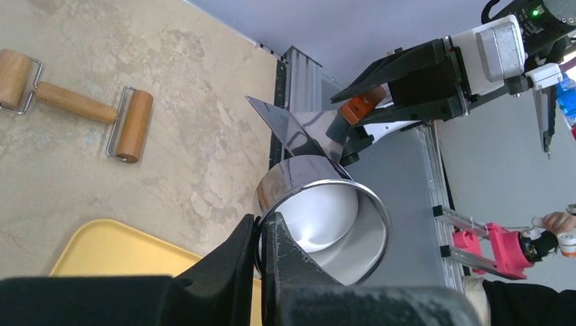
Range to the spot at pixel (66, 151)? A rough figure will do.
It's roughly 39 cm from the lens.
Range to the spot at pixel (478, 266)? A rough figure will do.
It's roughly 90 cm from the lens.
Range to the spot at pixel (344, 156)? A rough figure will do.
It's roughly 53 cm from the lens.
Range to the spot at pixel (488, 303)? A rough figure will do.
It's roughly 98 cm from the lens.
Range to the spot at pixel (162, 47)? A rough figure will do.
It's roughly 54 cm from the lens.
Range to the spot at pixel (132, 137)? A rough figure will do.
It's roughly 42 cm from the lens.
